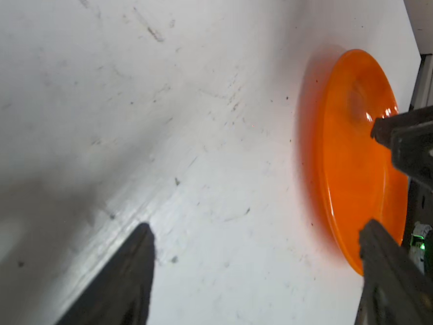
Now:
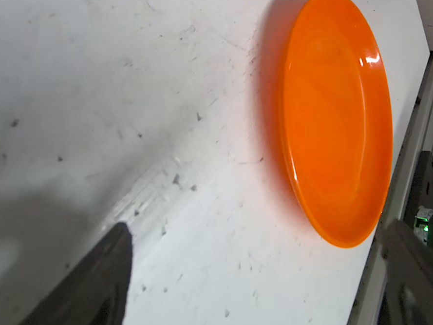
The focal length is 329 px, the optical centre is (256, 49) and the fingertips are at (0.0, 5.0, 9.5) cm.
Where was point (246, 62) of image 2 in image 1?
[227, 111]
